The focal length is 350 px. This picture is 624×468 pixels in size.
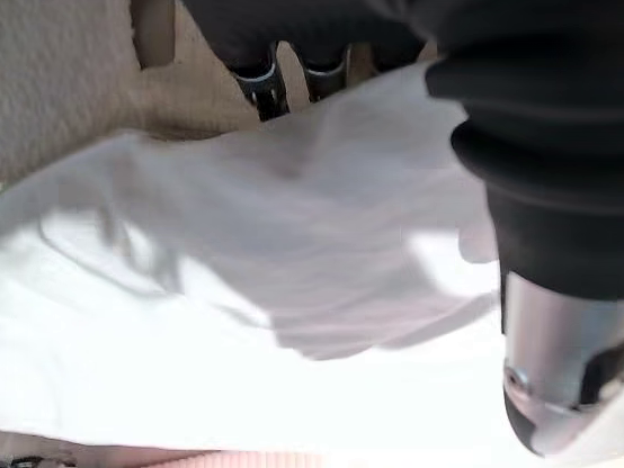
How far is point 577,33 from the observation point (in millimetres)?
68

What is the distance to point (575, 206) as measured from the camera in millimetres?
88

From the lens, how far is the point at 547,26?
0.071m

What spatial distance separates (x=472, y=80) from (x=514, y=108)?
0.013m

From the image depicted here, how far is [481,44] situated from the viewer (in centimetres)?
8.4

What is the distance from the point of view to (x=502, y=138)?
9.6cm

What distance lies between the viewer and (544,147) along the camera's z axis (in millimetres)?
87

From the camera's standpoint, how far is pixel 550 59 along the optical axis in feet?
0.238

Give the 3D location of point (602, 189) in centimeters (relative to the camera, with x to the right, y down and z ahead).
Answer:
(7.1, -1.1, 8.2)

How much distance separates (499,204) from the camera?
11.5cm

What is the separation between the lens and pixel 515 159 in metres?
0.092

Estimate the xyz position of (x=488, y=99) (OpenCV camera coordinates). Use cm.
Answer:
(4.5, -3.5, 8.9)

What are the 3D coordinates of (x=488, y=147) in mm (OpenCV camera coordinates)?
(52, -26, 102)
